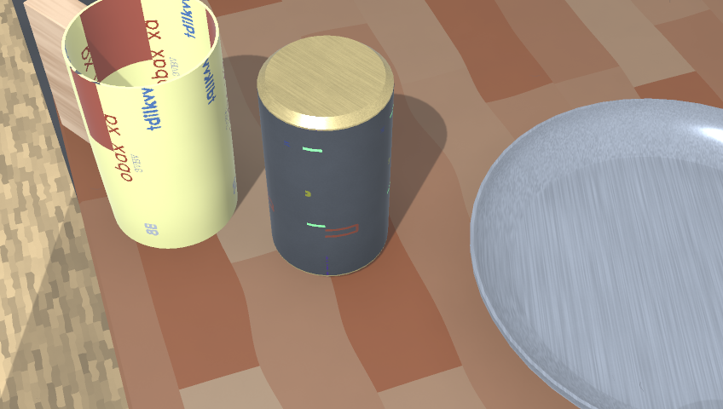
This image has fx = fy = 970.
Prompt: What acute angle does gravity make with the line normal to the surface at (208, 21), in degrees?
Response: ~90°.

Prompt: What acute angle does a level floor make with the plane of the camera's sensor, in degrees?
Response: ~40°.

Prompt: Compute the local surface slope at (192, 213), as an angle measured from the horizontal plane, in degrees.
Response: ~89°.

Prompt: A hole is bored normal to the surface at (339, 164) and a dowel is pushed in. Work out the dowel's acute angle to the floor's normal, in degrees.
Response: ~90°.

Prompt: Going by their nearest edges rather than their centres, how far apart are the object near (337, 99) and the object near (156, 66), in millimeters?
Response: ~24 mm.

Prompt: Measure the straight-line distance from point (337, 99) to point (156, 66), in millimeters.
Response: ~138 mm.

